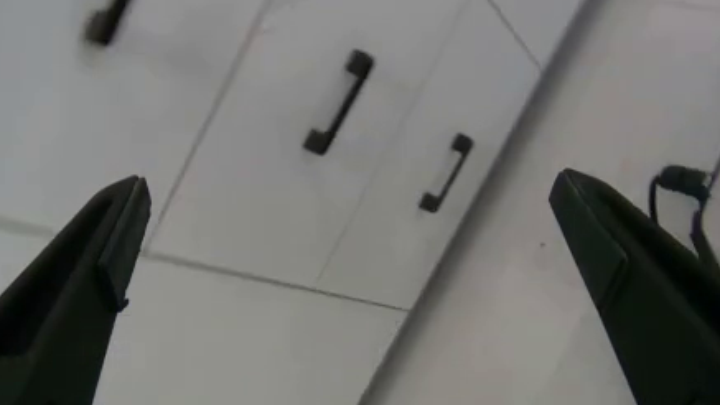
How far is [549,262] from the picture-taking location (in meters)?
0.807

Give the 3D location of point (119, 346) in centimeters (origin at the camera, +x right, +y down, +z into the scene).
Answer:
(-20.9, 12.5, 45.0)

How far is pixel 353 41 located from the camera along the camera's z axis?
51.0cm

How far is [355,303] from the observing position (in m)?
0.649

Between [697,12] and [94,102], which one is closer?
[94,102]

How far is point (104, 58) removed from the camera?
365mm

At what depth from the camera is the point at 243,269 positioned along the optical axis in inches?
20.15

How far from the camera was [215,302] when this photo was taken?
50.4 centimetres

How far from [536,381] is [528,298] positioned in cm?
11.6

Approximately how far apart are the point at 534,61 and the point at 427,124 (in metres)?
0.208

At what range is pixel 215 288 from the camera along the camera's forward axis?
0.499 m

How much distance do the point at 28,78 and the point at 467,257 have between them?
65.1 cm

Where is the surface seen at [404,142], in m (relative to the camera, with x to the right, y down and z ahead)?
(0.047, -0.065, 0.607)

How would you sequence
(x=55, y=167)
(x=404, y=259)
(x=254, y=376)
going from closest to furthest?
(x=55, y=167)
(x=254, y=376)
(x=404, y=259)

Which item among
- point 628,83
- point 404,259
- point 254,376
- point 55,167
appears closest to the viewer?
point 55,167

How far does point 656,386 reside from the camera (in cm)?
9.6

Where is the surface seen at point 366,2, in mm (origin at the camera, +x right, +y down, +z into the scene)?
(5, -182, 506)

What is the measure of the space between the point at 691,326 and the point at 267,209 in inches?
17.44

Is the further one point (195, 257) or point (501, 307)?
point (501, 307)

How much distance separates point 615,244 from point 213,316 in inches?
17.92

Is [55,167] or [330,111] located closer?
[55,167]

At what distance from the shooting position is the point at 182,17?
392 mm

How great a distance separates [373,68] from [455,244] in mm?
341
